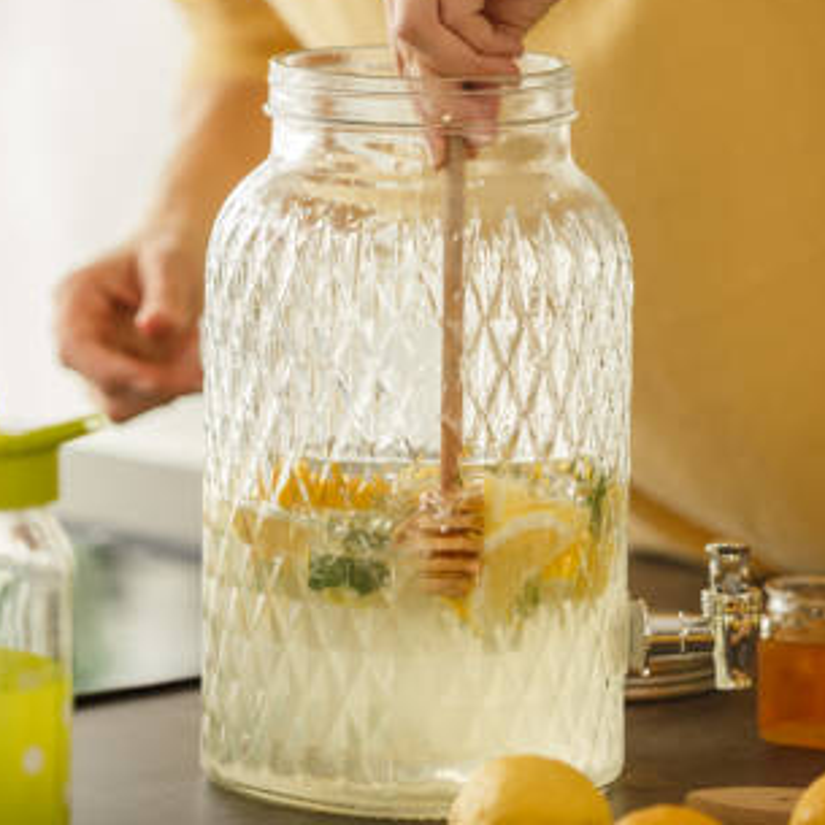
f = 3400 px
depth to the lemon slice near (x=520, y=545) (centimetres):
122
distance from camera to the wooden honey dipper near (x=450, y=501) (centimetres):
122
the glass jar near (x=371, y=444) z distance from camera (centimetres):
125
the surface at (x=301, y=645) distance to camera (centimetres):
124
sensor-to-surface at (x=269, y=501) distance (centimetres):
125
